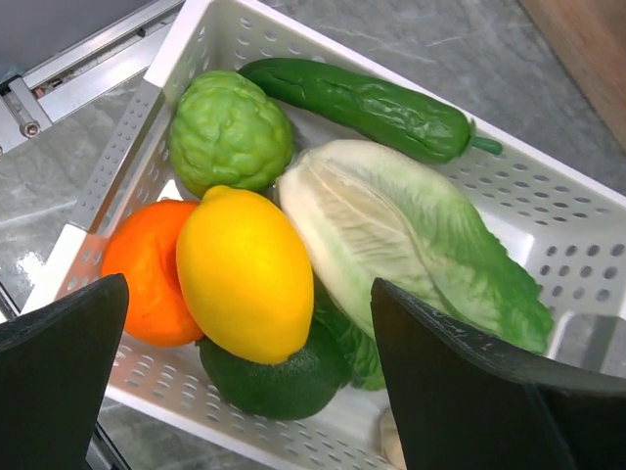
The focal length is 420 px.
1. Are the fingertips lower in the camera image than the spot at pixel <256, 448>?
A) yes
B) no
B) no
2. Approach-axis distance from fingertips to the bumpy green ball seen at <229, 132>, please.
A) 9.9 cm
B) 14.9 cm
A) 9.9 cm
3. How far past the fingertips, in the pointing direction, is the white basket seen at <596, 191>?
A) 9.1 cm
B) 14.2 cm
A) 9.1 cm
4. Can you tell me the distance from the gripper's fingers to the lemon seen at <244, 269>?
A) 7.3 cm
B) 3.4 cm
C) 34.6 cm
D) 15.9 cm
B) 3.4 cm
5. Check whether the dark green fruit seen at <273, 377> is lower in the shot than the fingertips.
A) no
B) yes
B) yes
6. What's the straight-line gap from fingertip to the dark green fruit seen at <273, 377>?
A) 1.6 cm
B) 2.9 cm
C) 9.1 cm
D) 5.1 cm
C) 9.1 cm
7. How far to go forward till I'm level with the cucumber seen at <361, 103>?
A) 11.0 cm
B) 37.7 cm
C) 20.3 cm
A) 11.0 cm
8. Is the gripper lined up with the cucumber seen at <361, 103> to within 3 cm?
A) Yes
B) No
B) No
